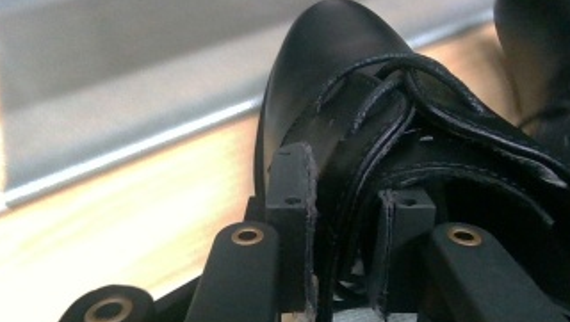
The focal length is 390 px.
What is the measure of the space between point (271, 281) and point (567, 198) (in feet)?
0.232

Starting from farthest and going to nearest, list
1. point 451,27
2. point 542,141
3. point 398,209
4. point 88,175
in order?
point 451,27
point 88,175
point 542,141
point 398,209

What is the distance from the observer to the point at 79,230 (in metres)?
0.212

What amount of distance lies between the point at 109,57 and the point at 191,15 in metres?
0.079

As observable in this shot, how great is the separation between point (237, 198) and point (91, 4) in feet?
0.835

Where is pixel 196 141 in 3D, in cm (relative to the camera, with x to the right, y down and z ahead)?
(-5.6, -1.2, 24.7)

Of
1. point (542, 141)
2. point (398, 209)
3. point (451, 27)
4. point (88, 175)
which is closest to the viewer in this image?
point (398, 209)

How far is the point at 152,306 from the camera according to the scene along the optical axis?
6.1 cm

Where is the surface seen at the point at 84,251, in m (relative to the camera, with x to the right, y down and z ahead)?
(-0.105, 0.048, 0.204)

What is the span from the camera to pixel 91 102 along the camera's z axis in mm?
271

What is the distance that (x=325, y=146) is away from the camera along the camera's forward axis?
96 mm

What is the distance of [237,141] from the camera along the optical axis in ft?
0.806

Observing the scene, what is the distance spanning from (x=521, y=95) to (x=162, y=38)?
0.867ft

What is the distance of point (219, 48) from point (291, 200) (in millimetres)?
247

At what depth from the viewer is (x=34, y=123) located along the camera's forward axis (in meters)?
0.262

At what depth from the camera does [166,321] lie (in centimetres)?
6.7

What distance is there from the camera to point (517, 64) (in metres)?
0.238

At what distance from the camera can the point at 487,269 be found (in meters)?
0.063

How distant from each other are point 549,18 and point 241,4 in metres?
0.234

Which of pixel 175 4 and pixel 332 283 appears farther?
pixel 175 4

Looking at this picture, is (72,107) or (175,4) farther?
(175,4)

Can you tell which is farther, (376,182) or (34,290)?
(34,290)

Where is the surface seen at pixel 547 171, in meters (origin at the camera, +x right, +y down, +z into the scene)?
(0.059, 0.002, 0.085)
